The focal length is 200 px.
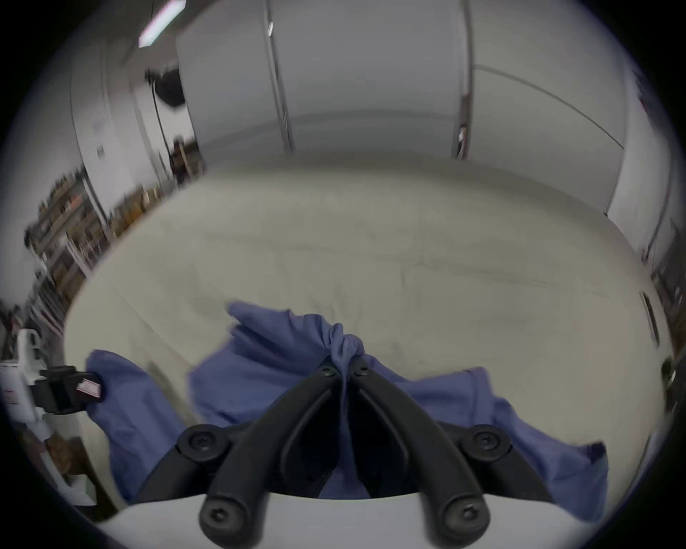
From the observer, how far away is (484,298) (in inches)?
7.34

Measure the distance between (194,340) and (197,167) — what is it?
4.402 meters

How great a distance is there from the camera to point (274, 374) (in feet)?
0.452

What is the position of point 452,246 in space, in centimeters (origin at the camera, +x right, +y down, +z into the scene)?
(14.8, -3.8, 24.7)

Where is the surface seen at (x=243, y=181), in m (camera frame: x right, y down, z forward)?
(-0.320, -0.303, 0.561)

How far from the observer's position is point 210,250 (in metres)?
0.311

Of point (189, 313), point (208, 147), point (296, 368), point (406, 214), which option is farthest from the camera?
point (208, 147)

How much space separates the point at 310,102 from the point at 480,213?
3.696 ft

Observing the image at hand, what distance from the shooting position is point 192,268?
11.19 inches

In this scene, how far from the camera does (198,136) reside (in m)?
1.191

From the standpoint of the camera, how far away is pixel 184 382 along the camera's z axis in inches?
6.21

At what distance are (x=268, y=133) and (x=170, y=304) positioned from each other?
1309 millimetres

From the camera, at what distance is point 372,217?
0.312 metres

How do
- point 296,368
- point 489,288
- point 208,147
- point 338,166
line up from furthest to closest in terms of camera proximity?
point 208,147, point 338,166, point 489,288, point 296,368

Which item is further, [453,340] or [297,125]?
[297,125]

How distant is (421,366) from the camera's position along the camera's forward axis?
0.154 meters

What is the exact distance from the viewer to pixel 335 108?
87.3 centimetres

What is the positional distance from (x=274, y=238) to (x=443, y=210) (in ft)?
0.931

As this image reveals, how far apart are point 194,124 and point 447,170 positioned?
6.459ft

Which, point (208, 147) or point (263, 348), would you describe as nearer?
point (263, 348)

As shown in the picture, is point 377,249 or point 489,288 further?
point 377,249

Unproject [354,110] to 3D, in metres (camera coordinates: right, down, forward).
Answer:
(0.063, -0.877, 0.855)

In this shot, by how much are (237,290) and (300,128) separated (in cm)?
119.7
